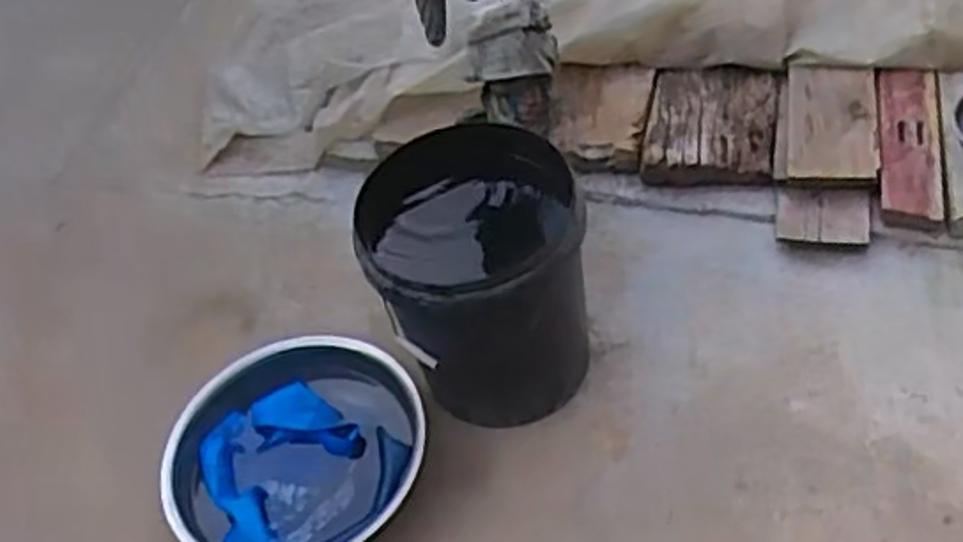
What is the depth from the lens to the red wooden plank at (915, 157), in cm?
162.9
